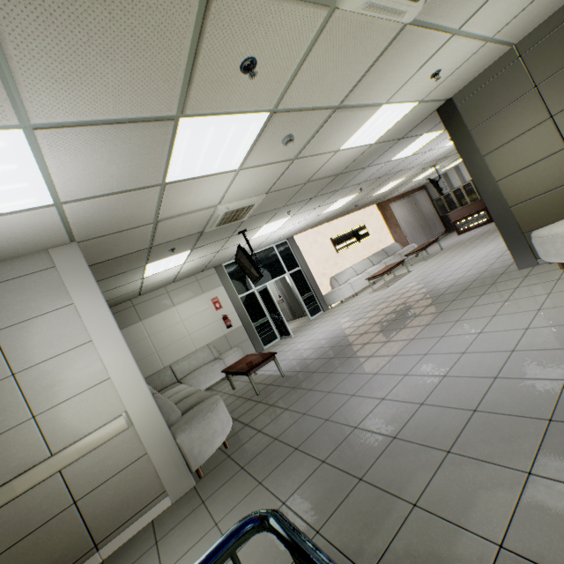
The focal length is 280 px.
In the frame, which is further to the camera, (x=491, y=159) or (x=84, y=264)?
(x=491, y=159)

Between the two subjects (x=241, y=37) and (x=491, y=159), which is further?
(x=491, y=159)

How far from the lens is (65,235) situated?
321cm

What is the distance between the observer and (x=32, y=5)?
4.13 ft

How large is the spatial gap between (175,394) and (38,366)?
134 inches

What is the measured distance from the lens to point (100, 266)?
4.59m

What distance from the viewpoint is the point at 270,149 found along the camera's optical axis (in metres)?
3.59

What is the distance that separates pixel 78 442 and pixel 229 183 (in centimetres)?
355

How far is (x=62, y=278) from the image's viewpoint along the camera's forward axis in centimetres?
330

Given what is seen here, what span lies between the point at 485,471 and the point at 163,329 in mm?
8114

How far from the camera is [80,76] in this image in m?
1.64

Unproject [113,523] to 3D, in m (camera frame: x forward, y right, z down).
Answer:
(3.00, -1.79, 2.56)

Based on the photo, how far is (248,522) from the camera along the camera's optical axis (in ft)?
3.26

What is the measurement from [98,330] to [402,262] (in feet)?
32.4

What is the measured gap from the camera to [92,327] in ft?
10.9

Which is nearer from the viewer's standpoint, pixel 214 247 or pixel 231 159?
pixel 231 159

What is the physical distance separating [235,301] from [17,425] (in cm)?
690

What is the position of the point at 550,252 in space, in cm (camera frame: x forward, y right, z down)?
(419, 399, -44)

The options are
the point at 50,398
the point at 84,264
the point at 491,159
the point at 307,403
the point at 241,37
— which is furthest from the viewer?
the point at 491,159

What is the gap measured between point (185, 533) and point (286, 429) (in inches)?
57.1

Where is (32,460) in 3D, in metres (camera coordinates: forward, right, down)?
(2.83, -2.51, 1.79)

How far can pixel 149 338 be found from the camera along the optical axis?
8.11 metres

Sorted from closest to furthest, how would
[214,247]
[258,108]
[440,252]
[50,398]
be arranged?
[258,108] → [50,398] → [214,247] → [440,252]
